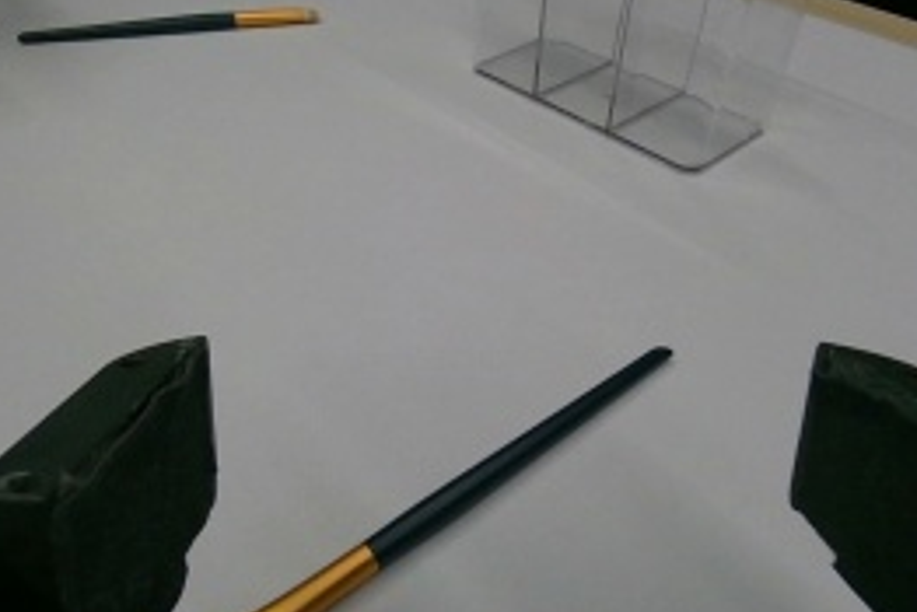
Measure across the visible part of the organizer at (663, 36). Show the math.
Physical size ≈ 13.0 cm
Edges: (481, 36), (792, 36)
Size in pixels = 792 - 481 = 311 px
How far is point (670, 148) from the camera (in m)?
0.299
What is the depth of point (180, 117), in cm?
33.2
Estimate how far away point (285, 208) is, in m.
0.282
